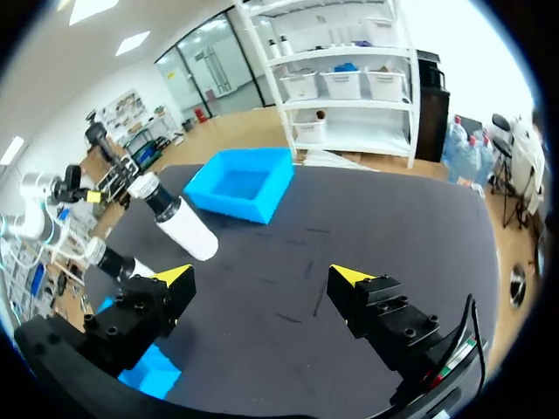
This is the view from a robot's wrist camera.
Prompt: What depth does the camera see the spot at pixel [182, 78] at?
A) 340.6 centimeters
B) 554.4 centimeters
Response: A

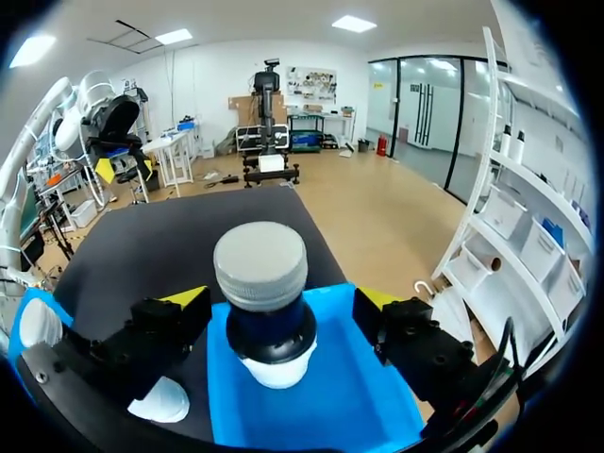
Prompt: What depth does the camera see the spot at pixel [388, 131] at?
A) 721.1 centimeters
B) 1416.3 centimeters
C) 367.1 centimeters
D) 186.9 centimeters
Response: C

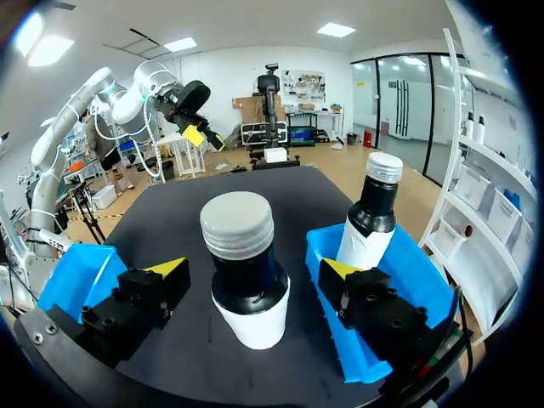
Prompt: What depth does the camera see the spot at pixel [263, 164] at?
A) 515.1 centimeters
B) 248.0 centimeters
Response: B

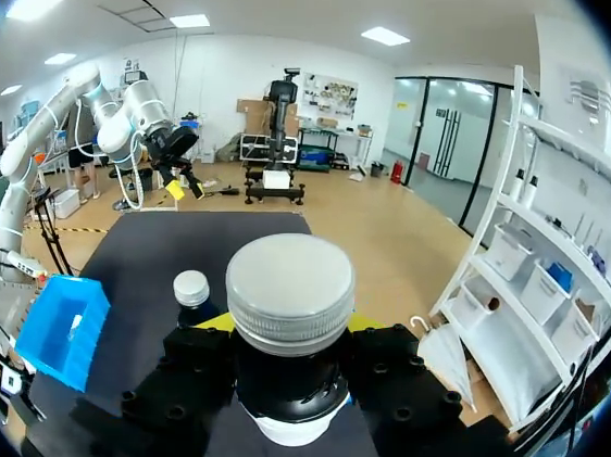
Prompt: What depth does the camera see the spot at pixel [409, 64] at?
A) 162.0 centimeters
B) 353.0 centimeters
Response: B

